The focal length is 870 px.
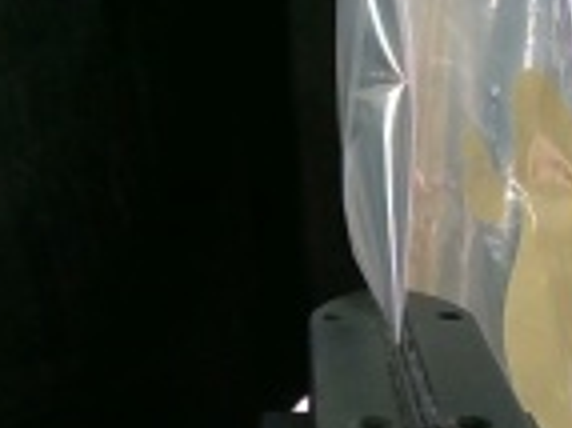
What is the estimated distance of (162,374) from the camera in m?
1.384

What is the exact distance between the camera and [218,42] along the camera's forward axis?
1347mm

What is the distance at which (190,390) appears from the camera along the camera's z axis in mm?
1430

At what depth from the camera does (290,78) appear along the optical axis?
143.9 cm

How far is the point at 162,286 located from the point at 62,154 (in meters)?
0.268

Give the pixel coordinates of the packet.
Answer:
(466, 98)

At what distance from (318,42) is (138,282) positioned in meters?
0.493

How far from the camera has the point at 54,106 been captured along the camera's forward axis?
1.178 meters

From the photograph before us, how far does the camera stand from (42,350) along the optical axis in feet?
4.017

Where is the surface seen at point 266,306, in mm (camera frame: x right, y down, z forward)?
(-34, 161, 1505)

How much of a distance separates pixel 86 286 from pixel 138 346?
143 mm

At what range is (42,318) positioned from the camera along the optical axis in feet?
3.986

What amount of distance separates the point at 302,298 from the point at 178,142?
38.7cm

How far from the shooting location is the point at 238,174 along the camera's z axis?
4.641ft

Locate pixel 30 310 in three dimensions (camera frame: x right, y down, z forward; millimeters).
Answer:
(-353, 134, 1201)
